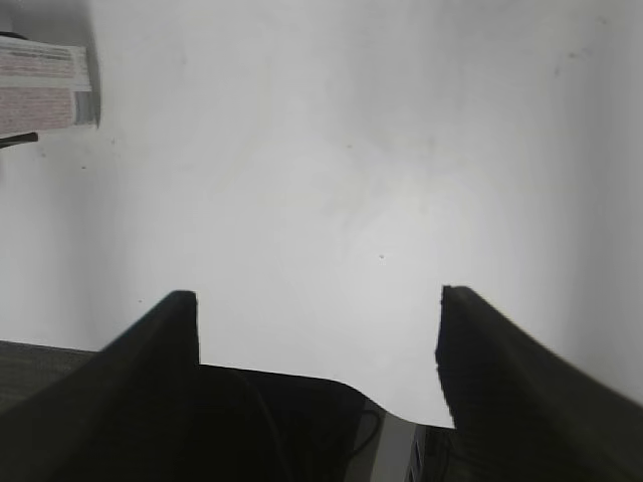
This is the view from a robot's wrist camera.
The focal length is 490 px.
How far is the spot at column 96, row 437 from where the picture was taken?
7.0cm
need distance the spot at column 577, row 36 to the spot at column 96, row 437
28.2cm
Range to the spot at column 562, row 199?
28.1cm
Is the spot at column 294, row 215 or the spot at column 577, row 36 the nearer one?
the spot at column 577, row 36
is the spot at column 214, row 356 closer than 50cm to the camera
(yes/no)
yes
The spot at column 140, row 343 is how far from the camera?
9.1cm
